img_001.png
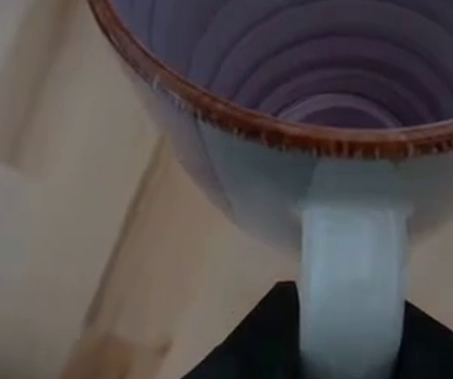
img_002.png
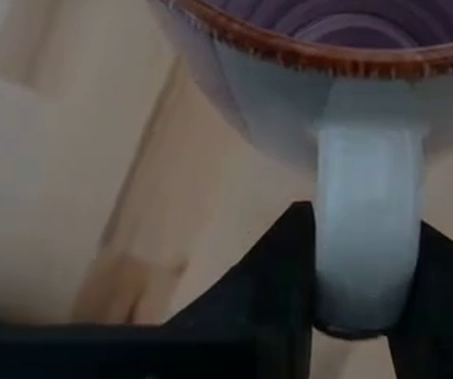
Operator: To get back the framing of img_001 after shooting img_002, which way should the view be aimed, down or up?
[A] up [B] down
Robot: A
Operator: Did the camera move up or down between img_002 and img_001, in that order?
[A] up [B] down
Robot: A
